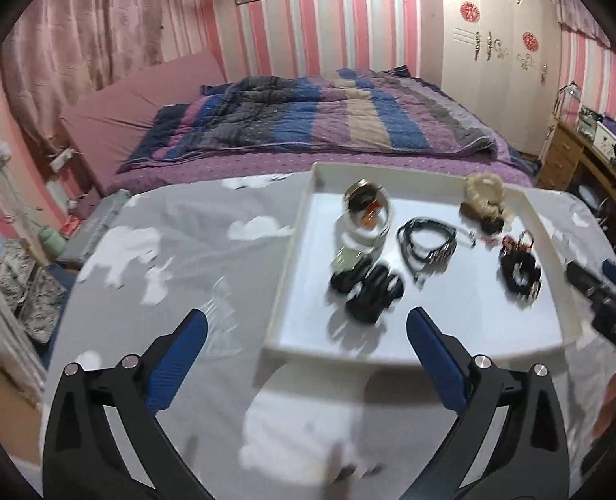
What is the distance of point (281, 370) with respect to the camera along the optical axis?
0.180 meters

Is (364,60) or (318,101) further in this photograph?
(364,60)

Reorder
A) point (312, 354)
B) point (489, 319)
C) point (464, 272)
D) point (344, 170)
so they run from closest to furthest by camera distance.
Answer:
point (312, 354), point (489, 319), point (464, 272), point (344, 170)

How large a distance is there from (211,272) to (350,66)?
2730 millimetres

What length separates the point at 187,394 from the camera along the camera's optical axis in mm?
165

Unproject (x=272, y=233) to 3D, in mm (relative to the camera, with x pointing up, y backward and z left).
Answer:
(19, -275, 40)

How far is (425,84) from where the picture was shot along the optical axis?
1.656 metres

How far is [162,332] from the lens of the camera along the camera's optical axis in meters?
0.202

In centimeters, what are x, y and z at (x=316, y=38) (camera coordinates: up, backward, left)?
(217.8, -180.4, -9.8)

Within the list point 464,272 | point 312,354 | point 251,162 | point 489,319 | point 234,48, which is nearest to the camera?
point 312,354

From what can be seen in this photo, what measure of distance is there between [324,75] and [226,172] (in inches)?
73.63

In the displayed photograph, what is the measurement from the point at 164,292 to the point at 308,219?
18.6cm

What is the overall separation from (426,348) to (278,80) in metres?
1.740

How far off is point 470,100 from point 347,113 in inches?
62.95

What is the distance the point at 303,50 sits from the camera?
1929mm

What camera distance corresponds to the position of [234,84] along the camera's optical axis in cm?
151.9

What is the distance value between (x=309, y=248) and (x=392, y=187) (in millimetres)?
142

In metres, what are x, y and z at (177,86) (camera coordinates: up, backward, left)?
(1.352, -1.467, 1.078)

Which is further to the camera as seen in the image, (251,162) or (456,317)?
(251,162)

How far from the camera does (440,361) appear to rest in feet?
0.245

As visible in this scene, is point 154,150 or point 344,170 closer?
point 344,170

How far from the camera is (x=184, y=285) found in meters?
0.238

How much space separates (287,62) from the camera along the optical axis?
2043 millimetres
